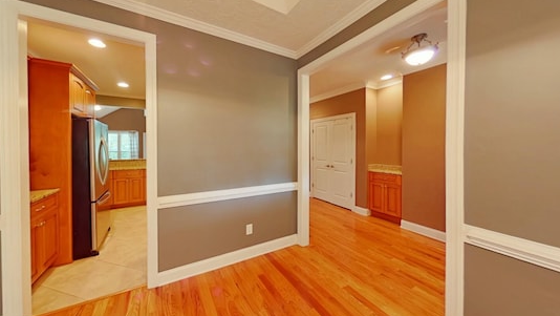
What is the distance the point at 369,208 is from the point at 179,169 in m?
3.70

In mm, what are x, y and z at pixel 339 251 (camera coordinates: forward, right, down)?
(2853, 750, 1203)

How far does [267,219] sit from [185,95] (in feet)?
5.84

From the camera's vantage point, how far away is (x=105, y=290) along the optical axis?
6.43 feet

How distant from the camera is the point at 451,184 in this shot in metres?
1.41

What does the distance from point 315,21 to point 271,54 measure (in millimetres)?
710

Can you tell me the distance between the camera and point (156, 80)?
1.90 m

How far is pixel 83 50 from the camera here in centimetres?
259

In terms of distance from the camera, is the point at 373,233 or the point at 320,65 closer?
the point at 320,65

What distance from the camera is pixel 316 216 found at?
166 inches

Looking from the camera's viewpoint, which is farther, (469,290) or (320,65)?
(320,65)

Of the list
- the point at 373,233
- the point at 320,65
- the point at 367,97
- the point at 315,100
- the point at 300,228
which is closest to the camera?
the point at 320,65

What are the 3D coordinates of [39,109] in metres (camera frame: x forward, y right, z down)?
(2.07, -2.60, -0.52)

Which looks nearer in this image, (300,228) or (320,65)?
(320,65)

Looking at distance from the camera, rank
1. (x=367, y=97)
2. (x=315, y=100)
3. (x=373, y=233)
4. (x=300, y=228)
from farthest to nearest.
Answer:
(x=315, y=100) > (x=367, y=97) > (x=373, y=233) > (x=300, y=228)

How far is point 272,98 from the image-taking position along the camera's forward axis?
105 inches

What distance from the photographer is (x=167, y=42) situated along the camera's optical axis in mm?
1947

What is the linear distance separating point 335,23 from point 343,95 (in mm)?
2771

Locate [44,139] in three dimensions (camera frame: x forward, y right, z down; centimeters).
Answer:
(211, -257, -21)

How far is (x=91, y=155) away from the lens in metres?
2.40

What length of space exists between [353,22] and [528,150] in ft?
5.39

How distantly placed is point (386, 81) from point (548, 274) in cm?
381

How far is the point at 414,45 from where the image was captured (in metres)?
2.63
